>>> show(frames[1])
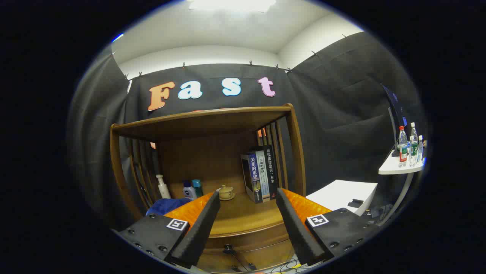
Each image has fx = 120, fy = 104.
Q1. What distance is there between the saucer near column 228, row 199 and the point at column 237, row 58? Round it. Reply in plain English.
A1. The segment joining the saucer near column 228, row 199 and the point at column 237, row 58 has a length of 1.74 m.

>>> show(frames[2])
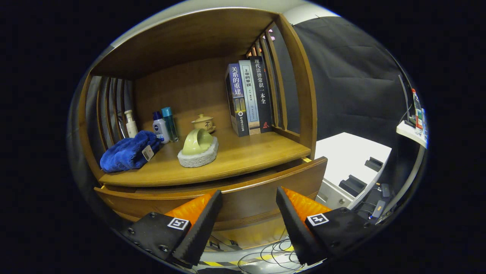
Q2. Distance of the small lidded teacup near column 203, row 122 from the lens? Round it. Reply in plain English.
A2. The distance from the camera to the small lidded teacup near column 203, row 122 is 0.42 m.

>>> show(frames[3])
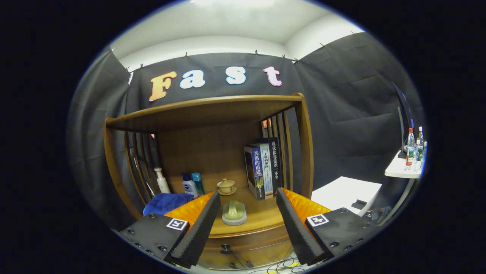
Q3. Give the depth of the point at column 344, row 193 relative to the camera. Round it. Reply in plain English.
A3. The point at column 344, row 193 lies at roughly 0.50 m from the camera.

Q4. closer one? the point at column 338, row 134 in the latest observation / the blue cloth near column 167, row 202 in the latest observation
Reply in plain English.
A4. Checking the point at column 338, row 134 in the latest observation against the blue cloth near column 167, row 202 in the latest observation, the one with less depth is the blue cloth near column 167, row 202 in the latest observation.

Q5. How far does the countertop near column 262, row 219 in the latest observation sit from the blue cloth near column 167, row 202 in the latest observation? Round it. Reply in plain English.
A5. The blue cloth near column 167, row 202 in the latest observation and the countertop near column 262, row 219 in the latest observation are 0.35 m apart.

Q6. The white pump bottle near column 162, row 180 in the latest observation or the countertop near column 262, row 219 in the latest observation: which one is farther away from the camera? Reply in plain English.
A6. Ranking the white pump bottle near column 162, row 180 in the latest observation and the countertop near column 262, row 219 in the latest observation by depth, the farther comes out as the white pump bottle.

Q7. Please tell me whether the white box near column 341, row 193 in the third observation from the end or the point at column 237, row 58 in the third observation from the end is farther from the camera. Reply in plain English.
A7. For the white box near column 341, row 193 in the third observation from the end versus the point at column 237, row 58 in the third observation from the end, the deeper object is the point at column 237, row 58 in the third observation from the end.

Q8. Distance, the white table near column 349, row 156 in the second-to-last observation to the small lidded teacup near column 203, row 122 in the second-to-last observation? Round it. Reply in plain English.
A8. Taking depth into account, the white table near column 349, row 156 in the second-to-last observation and the small lidded teacup near column 203, row 122 in the second-to-last observation are 0.60 m apart.

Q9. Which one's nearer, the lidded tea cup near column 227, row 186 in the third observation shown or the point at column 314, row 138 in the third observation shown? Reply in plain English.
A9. The lidded tea cup near column 227, row 186 in the third observation shown and the point at column 314, row 138 in the third observation shown differ in depth, and the closer of them is the lidded tea cup near column 227, row 186 in the third observation shown.

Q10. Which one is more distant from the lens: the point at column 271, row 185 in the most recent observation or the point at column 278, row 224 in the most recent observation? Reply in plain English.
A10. Between the point at column 271, row 185 in the most recent observation and the point at column 278, row 224 in the most recent observation, the more distant from the lens is the point at column 271, row 185 in the most recent observation.

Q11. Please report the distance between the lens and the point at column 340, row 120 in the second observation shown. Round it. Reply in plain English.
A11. Relative to the camera, the point at column 340, row 120 in the second observation shown sits at a depth of 0.86 m.

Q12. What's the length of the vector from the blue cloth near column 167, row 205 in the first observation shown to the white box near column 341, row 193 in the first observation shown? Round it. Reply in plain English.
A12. A string stretched from the blue cloth near column 167, row 205 in the first observation shown to the white box near column 341, row 193 in the first observation shown would measure 0.93 m.

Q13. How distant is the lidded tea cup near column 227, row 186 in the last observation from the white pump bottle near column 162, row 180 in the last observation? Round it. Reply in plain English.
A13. The segment joining the white pump bottle near column 162, row 180 in the last observation and the lidded tea cup near column 227, row 186 in the last observation has a length of 0.31 m.

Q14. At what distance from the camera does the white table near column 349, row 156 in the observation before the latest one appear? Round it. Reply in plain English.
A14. The white table near column 349, row 156 in the observation before the latest one is at a depth of 0.38 m.

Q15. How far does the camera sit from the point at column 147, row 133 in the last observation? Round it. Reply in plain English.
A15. Along the camera's viewing axis, the point at column 147, row 133 in the last observation is 0.44 m out.

